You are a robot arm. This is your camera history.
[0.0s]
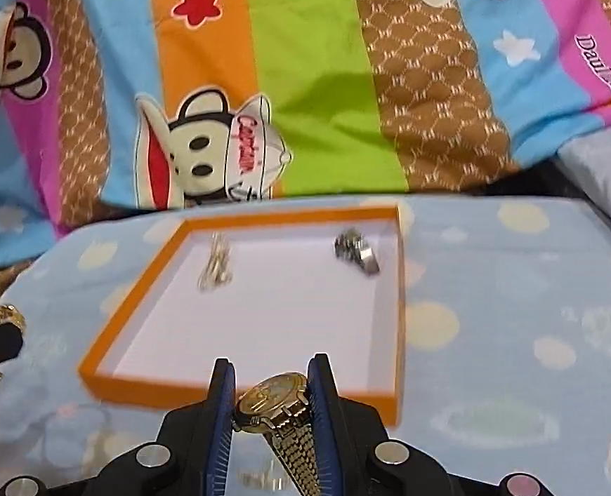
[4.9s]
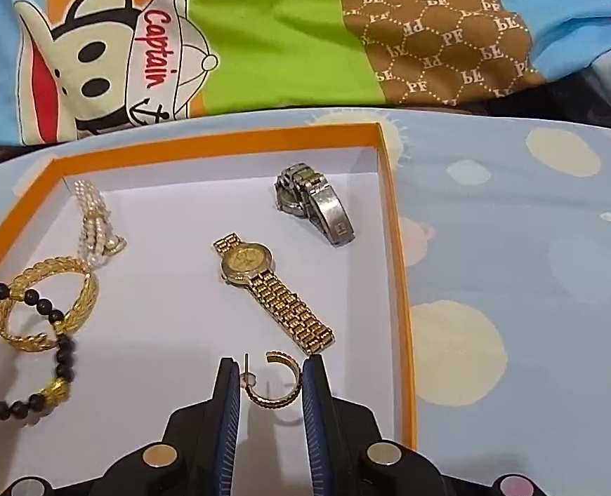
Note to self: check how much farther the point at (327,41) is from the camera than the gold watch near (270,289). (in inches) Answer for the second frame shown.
~6.9 in
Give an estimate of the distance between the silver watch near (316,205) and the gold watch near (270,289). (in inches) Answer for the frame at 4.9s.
~1.8 in
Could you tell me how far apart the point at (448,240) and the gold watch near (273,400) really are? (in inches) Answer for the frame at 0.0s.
~11.5 in
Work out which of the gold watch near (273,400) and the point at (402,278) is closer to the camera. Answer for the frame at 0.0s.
the gold watch near (273,400)
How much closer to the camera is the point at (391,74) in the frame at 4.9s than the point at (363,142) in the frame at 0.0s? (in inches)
7.3 in
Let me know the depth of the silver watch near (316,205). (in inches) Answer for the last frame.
~7.9 in
